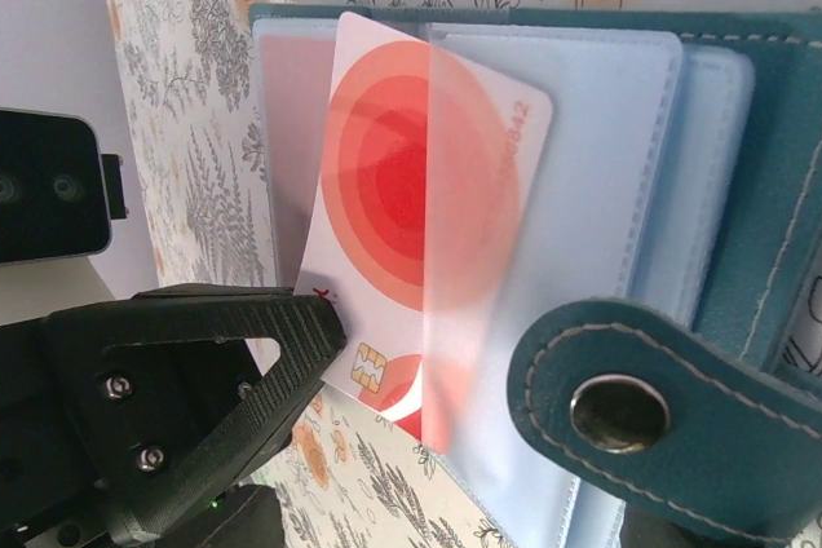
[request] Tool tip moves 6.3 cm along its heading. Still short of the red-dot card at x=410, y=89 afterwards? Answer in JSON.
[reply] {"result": false}
